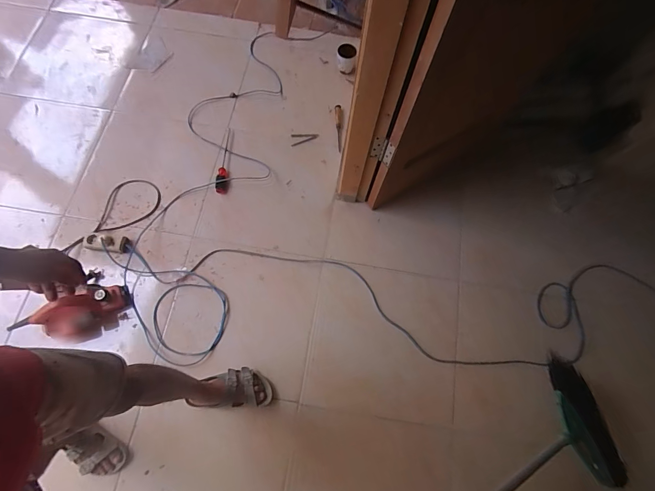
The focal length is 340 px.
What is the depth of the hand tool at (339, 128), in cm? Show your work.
Edges: (338, 104), (340, 152)
True span parallel to the image plane ≈ 20.2 cm
Apparent span = √((340 - 338)² + (152 - 104)²) = 48 px
Distance from the camera = focal length × true span / apparent span = 340 × 20.2 / 48 = 143.1 cm
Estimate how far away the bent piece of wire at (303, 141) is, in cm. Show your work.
Edges: (291, 136), (318, 136)
True span parallel to the image plane ≈ 11.5 cm
Apparent span = 318 - 291 = 27 px
Distance from the camera = focal length × true span / apparent span = 340 × 11.5 / 27 = 144.8 cm
